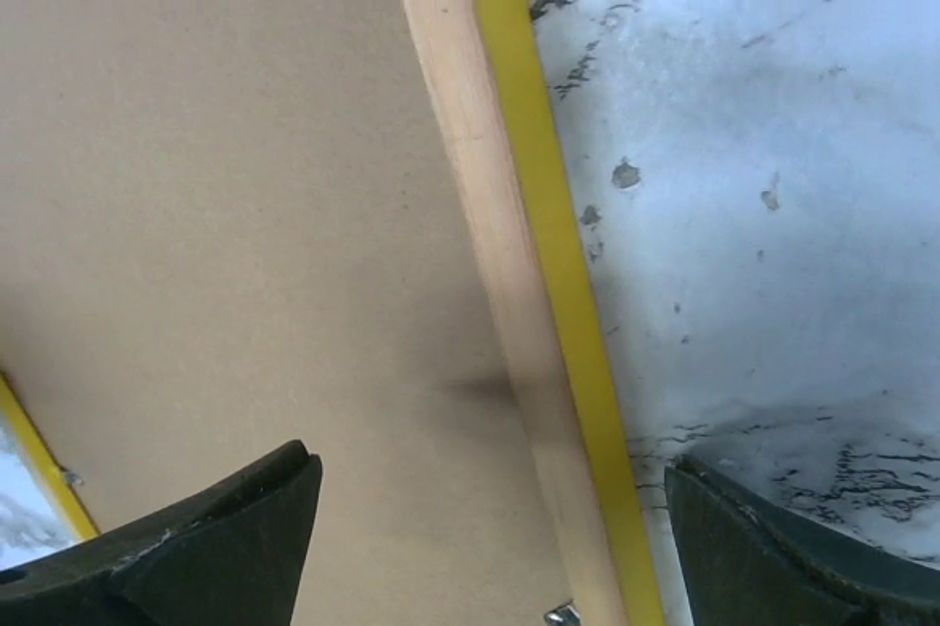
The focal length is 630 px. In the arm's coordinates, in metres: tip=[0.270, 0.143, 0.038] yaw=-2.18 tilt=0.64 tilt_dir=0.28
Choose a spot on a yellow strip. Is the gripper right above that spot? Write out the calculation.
Yellow strip: at (507, 32)
Spot straight below the gripper: (527, 433)
Offset right in the picture ~ -0.001 m
Offset up in the picture ~ 0.091 m
Picture right, in the arm's axes = (cos(yaw), sin(yaw)) = (cos(-2.18), sin(-2.18)) = (-0.572, -0.820)
Picture up, in the arm's axes = (-sin(yaw), cos(yaw)) = (0.820, -0.572)
Move = offset right * picture right + offset up * picture up = -0.001 * (-0.572, -0.820) + 0.091 * (0.820, -0.572) = (0.075, -0.051) m
Target = tip + move = (0.270, 0.143) + (0.075, -0.051) = (0.345, 0.092) m
Length of the move = sqrt(0.075**2 + (-0.051)**2) = 0.091 m
Lined up (within 0.02 m)? 0.091 >= 0.02, so no
